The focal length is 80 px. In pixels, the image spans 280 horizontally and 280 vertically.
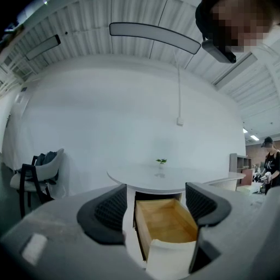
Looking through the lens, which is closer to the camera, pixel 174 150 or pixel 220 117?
pixel 174 150

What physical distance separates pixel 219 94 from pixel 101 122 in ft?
7.09

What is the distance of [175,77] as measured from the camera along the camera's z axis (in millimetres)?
1048

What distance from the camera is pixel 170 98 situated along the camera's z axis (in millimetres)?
958

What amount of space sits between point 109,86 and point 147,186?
115.4 centimetres

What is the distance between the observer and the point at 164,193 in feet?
0.72

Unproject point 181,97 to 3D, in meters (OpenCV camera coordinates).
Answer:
(0.552, -0.597, 0.977)

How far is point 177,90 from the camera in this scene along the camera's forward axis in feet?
3.26

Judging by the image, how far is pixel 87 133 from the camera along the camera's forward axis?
82.5 cm

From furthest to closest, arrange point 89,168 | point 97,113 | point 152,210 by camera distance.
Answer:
point 97,113, point 89,168, point 152,210

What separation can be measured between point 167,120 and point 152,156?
451mm

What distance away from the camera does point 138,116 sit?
2.904ft

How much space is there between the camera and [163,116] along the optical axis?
2.965ft

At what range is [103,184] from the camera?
74.3 cm

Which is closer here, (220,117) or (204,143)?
(204,143)

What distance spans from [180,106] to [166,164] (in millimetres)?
766

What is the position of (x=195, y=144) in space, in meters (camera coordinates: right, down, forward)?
(0.675, 0.056, 0.867)
